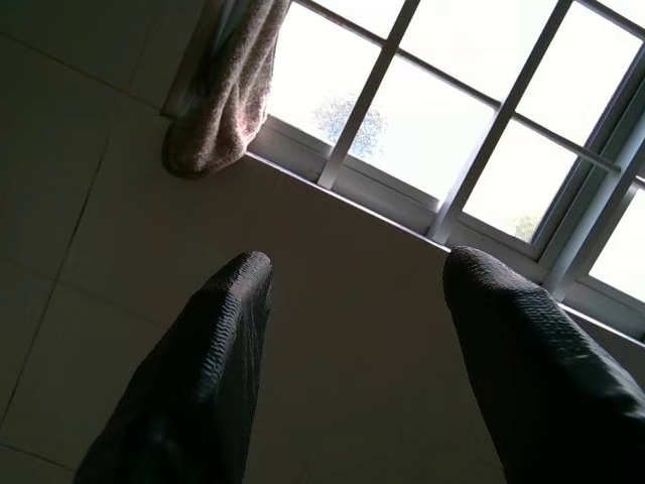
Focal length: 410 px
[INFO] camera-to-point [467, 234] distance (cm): 56.4
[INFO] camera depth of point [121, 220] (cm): 46.8
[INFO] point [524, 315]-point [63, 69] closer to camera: point [524, 315]
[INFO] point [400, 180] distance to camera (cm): 55.1
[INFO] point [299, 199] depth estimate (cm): 46.5
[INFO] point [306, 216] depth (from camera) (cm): 46.9
